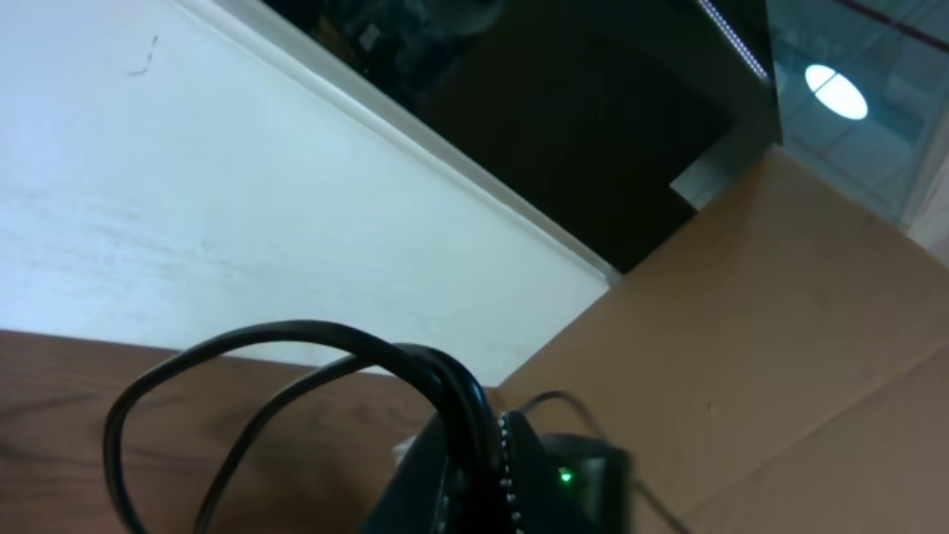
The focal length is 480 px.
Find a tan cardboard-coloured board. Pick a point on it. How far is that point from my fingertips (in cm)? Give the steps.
Where the fingertips would meet: at (473, 437), depth ≈ 9.5 cm
Tan cardboard-coloured board: at (779, 312), depth ≈ 83.7 cm
Ahead = object depth - fingertip depth = 83.7 - 9.5 = 74.2 cm
Right of the fingertips ≈ 52.8 cm
Down from the fingertips ≈ 4.5 cm
Distance = √(ahead² + right² + down²) = √(74.2² + 52.8² + 4.5²) = 91.2 cm
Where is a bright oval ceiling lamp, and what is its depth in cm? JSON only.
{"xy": [838, 95], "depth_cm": 228.1}
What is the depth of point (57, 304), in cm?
44.6
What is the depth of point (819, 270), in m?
0.814
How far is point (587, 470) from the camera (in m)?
0.317
